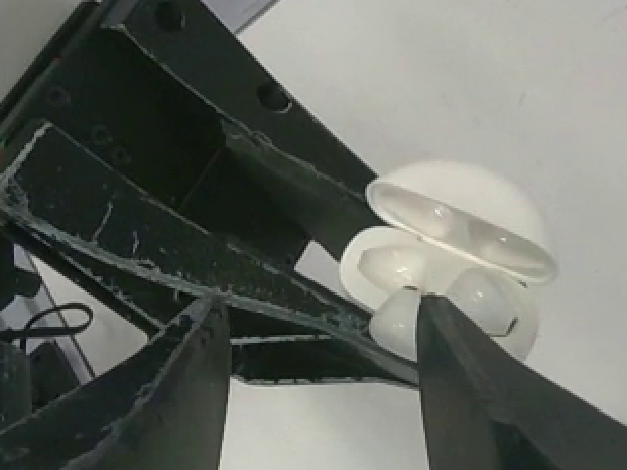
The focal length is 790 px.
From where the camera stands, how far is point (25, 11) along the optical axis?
0.19 meters

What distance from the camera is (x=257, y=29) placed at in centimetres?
66.8

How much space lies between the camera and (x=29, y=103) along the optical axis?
0.18 meters

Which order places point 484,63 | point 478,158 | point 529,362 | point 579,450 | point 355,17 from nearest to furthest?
1. point 579,450
2. point 529,362
3. point 478,158
4. point 484,63
5. point 355,17

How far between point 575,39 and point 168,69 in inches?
16.55

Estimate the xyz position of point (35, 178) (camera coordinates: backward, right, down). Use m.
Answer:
(-0.178, -0.063, -0.013)

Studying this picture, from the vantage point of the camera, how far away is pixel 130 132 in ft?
0.66

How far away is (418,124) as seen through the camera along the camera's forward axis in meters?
0.56

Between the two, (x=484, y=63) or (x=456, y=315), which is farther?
(x=484, y=63)

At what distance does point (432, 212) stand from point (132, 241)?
70mm

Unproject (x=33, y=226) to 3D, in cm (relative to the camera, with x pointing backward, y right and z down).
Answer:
(-18.0, -6.4, -0.2)

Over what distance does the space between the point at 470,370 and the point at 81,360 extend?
509 mm

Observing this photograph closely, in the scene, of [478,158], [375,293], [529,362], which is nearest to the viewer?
[375,293]

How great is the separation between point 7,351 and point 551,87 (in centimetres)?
38.2

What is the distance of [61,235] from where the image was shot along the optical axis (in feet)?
0.59

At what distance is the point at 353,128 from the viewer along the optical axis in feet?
1.89

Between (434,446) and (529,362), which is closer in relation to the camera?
(434,446)

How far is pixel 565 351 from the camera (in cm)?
44.0

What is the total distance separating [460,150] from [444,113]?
0.04 m

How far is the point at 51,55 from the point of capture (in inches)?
7.61

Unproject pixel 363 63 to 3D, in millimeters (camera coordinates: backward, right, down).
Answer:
(-602, 39, -132)

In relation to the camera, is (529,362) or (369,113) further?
(369,113)

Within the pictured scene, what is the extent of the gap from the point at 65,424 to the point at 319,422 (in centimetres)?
40.4
